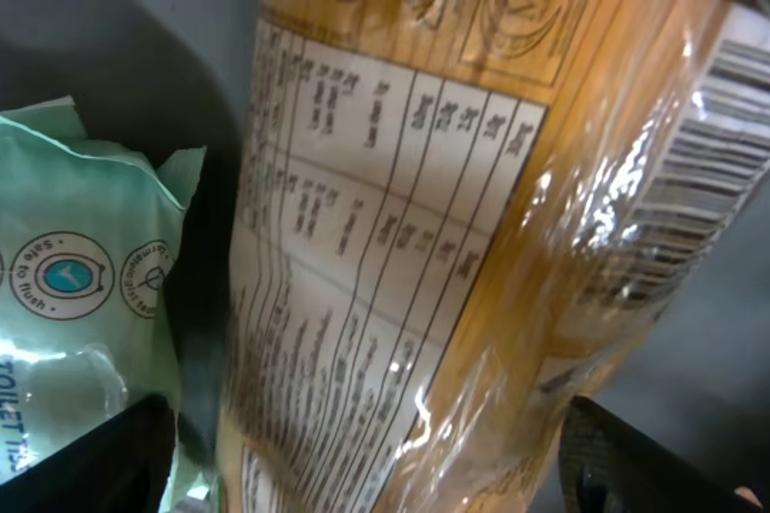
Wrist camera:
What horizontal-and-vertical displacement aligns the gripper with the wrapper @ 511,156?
2.0 centimetres right / 5.8 centimetres up
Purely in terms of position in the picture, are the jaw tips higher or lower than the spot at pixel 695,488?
higher
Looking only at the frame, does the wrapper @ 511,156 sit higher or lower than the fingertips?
higher
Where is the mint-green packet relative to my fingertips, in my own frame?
5.6 centimetres left / 4.3 centimetres up / 0.7 centimetres forward
